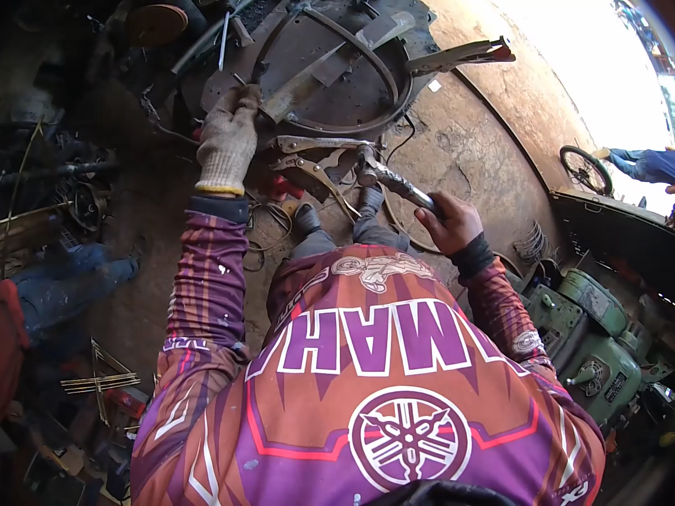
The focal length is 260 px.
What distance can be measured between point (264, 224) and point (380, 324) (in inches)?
41.97

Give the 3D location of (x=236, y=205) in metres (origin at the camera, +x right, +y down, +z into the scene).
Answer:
(-0.117, -0.056, 0.284)

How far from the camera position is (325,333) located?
0.241m

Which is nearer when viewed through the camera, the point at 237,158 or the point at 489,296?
the point at 237,158

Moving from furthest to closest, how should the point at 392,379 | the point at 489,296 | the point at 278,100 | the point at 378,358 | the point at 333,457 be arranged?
the point at 489,296 → the point at 278,100 → the point at 378,358 → the point at 392,379 → the point at 333,457

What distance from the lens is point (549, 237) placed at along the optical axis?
1.450 m

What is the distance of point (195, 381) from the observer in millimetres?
202

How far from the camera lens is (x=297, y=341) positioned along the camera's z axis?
0.760 ft

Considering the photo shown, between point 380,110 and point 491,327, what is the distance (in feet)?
1.191

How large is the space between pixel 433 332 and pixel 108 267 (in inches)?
50.94

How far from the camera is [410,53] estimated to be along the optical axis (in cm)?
31.9

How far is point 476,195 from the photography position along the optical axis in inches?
50.81

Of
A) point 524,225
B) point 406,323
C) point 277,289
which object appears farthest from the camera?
point 524,225

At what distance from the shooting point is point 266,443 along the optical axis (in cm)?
13.5

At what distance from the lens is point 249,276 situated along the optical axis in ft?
4.251

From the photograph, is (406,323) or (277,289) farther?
(277,289)

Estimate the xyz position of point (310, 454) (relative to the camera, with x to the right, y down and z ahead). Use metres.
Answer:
(-0.016, 0.129, 0.128)

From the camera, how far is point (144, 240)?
3.612ft

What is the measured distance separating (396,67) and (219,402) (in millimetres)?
487

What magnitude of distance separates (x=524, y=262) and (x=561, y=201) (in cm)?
56.6

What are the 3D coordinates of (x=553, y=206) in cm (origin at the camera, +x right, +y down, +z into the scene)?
(153.8, -34.5, 135.3)

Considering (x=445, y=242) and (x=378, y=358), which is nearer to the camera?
(x=378, y=358)

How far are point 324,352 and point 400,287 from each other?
0.104 metres
